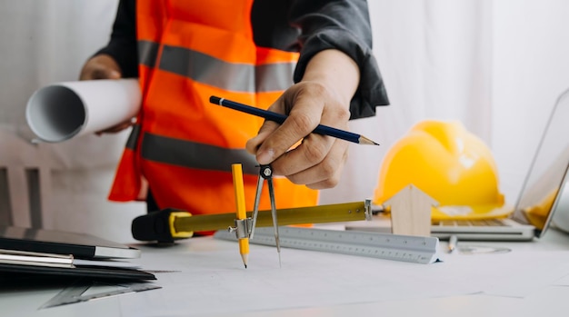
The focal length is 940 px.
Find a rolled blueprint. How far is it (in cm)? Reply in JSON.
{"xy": [81, 107], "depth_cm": 138.7}
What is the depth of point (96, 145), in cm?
188.8
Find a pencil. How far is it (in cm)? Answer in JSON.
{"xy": [284, 117], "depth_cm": 101.6}
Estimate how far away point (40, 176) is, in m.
1.819
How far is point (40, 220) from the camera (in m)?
1.840
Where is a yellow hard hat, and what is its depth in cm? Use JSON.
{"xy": [444, 171], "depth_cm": 148.8}
